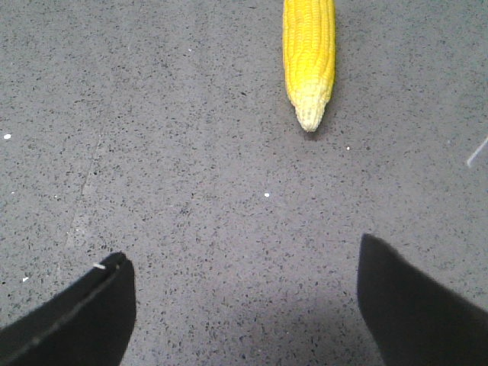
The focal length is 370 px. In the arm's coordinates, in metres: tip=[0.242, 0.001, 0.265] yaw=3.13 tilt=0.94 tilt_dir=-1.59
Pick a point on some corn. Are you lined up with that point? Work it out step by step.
Corn: at (309, 23)
Going straight down, the gripper lands at: (250, 353)
Offset right in the image ≈ 0.060 m
Offset up in the image ≈ 0.268 m
Image right, in the arm's axes = (cos(yaw), sin(yaw)) = (cos(3.13), sin(3.13)) = (-1.000, 0.012)
Image up, in the arm's axes = (-sin(yaw), cos(yaw)) = (-0.012, -1.000)
Move = offset right · image right + offset up · image up = 0.060 · (-1.000, 0.012) + 0.268 · (-0.012, -1.000) = (-0.063, -0.267) m
Goal = tip + move = (0.242, 0.001) + (-0.063, -0.267) = (0.179, -0.266) m
Distance to move = √((-0.063)² + (-0.267)²) = 0.274 m
Lined up (within 0.02 m)? 0.274 ≥ 0.02, so no
